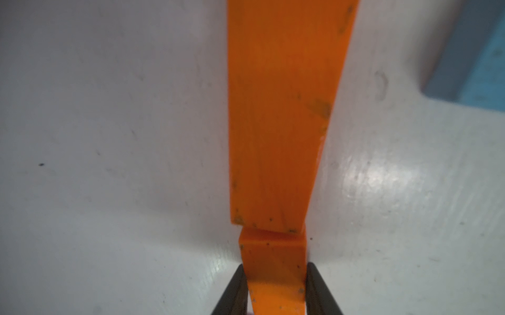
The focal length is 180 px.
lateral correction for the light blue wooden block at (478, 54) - Right
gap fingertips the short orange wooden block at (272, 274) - 0.02 metres
